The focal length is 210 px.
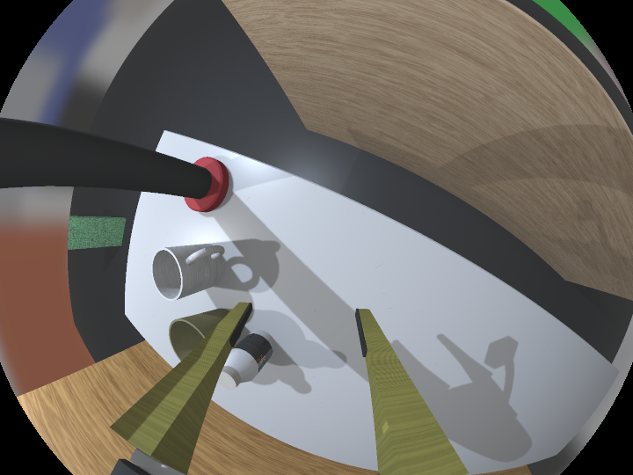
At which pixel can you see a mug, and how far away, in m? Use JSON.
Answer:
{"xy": [190, 272], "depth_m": 0.233}

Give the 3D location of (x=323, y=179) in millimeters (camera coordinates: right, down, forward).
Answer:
(32, -283, 1014)

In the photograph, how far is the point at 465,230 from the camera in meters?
0.87

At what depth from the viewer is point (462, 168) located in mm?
604

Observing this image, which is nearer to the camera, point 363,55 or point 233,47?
point 363,55

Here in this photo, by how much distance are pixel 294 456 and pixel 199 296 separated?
1.834 ft

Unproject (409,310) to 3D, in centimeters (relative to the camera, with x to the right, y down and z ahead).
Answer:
(12.5, 9.9, 25.5)

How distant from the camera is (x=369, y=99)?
523mm

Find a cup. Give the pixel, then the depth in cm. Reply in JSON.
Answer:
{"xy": [188, 334], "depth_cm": 26.7}

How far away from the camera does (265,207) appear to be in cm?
29.1

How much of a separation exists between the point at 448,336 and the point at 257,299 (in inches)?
11.46

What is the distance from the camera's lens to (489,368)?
0.22 metres

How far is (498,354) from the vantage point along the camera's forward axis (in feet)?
0.72

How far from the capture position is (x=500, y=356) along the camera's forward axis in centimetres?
21.9

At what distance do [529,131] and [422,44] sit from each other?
295mm

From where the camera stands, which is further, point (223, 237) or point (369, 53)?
point (369, 53)

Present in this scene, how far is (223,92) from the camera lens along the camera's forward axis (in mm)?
1130

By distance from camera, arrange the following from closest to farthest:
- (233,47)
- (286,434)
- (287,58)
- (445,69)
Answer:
(445,69), (286,434), (287,58), (233,47)

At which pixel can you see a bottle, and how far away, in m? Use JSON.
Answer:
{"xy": [247, 359], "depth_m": 0.225}

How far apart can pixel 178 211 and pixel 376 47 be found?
0.51m
